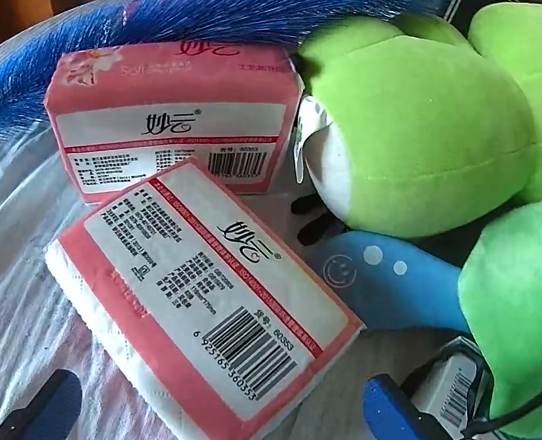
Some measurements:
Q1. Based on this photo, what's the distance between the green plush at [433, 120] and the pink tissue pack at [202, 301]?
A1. 11.8 centimetres

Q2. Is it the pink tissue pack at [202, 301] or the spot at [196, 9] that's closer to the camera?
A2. The pink tissue pack

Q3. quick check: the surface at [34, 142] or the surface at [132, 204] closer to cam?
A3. The surface at [132, 204]

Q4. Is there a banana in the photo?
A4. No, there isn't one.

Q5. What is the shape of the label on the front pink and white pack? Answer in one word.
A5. Rectangular

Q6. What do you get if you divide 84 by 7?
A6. It's 12.

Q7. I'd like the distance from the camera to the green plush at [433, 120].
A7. 12.9 centimetres

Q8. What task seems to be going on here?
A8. The gripper seems to be reaching in to pick up one of the items on the pale cloth.

